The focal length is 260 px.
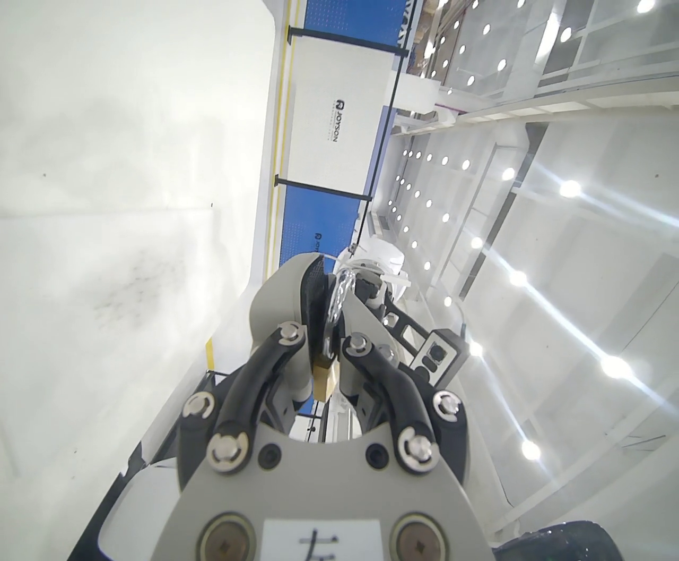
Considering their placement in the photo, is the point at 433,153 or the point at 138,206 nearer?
the point at 138,206

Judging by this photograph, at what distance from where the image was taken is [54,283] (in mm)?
178

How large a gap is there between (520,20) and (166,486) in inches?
401.55

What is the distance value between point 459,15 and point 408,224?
23.573 ft

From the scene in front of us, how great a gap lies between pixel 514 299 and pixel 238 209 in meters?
7.59

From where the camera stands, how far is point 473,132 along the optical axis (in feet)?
26.38

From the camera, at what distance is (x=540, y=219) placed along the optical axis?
5.88m

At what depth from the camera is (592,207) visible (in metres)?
4.70

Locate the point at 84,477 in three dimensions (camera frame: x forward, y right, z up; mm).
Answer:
(243, -264, -210)

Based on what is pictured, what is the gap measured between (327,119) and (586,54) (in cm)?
595.1

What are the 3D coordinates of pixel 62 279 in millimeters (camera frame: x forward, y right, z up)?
(184, -208, 2)

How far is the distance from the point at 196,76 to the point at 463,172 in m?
9.86

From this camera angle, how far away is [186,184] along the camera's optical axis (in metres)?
0.32

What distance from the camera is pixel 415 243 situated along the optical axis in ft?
32.80

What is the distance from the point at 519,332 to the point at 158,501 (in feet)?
24.91

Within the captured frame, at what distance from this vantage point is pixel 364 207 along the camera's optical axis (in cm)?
329.5

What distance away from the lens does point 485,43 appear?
702.1 centimetres

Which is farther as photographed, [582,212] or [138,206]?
[582,212]

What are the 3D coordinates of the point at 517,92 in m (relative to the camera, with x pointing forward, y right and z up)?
(5.995, 4.718, 4.776)

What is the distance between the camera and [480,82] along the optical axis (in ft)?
23.66

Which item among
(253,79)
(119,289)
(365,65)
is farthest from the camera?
(365,65)

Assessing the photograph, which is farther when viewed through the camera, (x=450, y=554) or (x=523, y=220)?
(x=523, y=220)

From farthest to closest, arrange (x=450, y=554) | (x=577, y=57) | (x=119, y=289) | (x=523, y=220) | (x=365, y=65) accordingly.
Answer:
(x=523, y=220) → (x=577, y=57) → (x=365, y=65) → (x=119, y=289) → (x=450, y=554)
